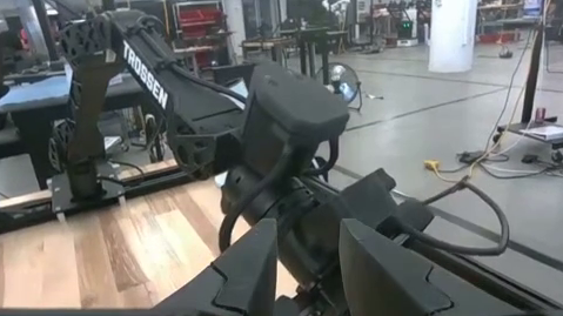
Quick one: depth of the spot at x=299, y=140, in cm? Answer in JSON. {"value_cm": 25.6}
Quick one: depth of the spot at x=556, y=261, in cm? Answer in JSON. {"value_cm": 183.6}
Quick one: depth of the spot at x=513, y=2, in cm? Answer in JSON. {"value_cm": 491.9}
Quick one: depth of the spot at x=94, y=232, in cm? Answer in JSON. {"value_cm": 62.7}
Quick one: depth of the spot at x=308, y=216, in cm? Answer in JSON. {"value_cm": 27.4}
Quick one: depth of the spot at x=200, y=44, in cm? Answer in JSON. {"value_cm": 485.1}
